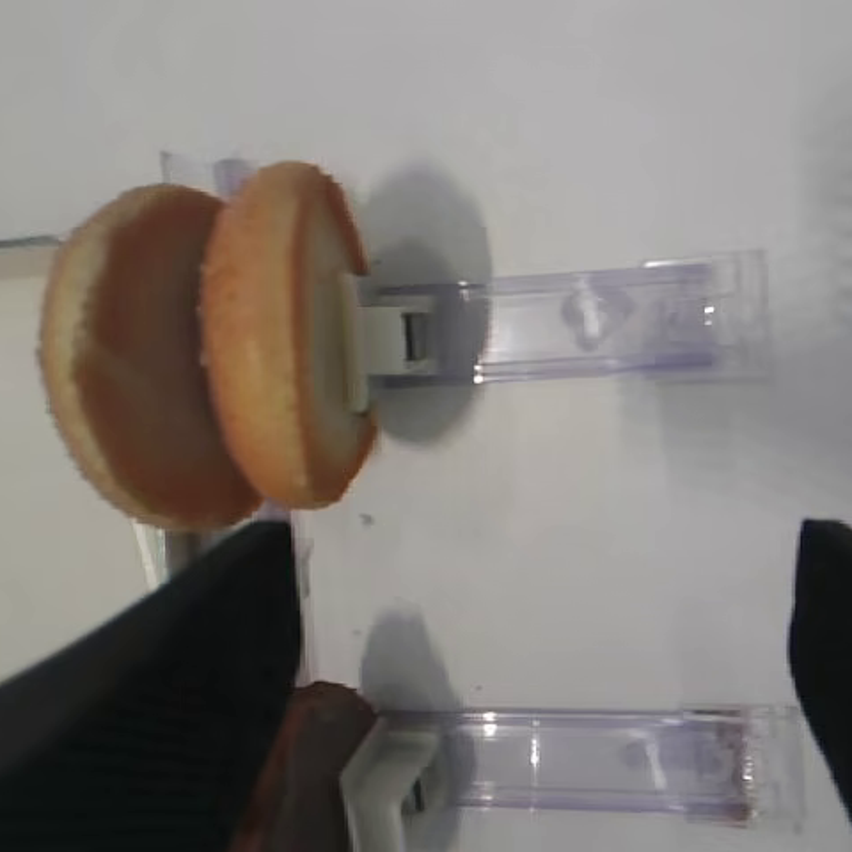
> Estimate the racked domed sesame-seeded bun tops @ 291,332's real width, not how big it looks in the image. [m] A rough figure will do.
0.04 m.
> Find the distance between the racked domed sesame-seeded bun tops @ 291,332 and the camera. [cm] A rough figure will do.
20 cm.
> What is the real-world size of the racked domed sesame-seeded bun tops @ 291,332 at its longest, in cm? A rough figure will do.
8 cm.
